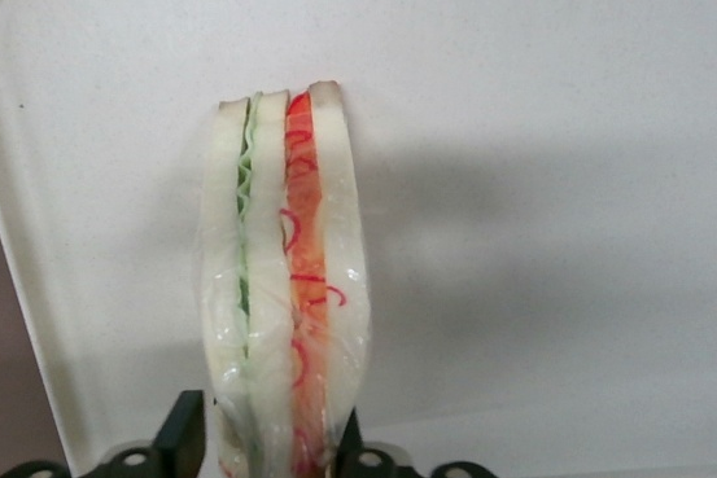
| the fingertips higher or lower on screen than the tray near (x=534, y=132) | lower |
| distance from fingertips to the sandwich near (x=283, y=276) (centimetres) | 5 |
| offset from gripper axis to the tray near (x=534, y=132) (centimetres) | right 10, then up 9 |
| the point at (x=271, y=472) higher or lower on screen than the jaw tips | lower |
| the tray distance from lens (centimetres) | 19 |
